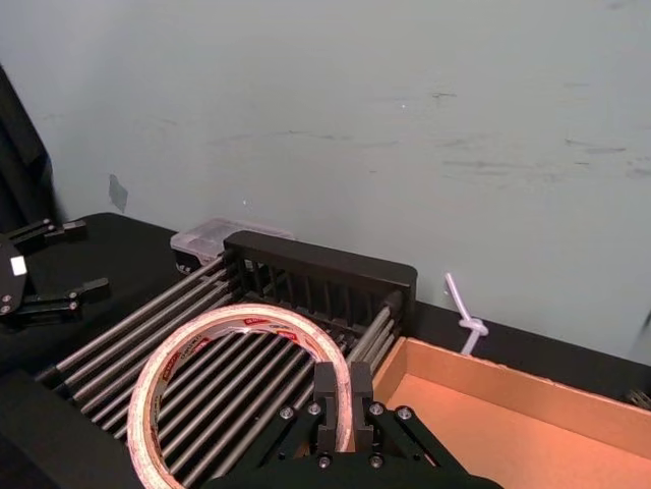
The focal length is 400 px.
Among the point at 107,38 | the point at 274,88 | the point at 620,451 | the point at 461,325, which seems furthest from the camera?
the point at 107,38

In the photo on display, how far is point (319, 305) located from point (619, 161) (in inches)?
11.34

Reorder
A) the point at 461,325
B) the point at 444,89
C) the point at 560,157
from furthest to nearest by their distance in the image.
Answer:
1. the point at 461,325
2. the point at 444,89
3. the point at 560,157

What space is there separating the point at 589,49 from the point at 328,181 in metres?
0.267

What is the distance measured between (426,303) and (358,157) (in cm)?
18.1

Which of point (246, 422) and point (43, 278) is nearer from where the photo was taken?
point (246, 422)

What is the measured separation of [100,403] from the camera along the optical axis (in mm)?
338

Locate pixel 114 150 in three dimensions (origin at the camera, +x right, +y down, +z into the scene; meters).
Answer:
(-0.375, -0.176, 0.698)

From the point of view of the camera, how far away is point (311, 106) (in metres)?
0.429

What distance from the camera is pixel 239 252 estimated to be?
427 millimetres

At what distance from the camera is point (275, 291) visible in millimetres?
431

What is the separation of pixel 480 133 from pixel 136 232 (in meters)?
0.591

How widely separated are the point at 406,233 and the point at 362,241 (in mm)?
60

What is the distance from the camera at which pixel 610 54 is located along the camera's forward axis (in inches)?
10.79

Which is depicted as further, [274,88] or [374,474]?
[274,88]

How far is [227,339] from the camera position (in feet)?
1.324

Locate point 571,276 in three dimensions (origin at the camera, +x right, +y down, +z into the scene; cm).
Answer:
(21.7, 2.3, 35.5)

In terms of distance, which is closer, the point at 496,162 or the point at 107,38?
the point at 496,162

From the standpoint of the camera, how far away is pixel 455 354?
32.1 cm

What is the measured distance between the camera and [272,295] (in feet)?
1.485

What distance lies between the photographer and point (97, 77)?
0.634 meters

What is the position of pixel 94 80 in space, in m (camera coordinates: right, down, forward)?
(-0.378, -0.274, 0.642)

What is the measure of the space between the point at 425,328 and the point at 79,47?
66.8 cm
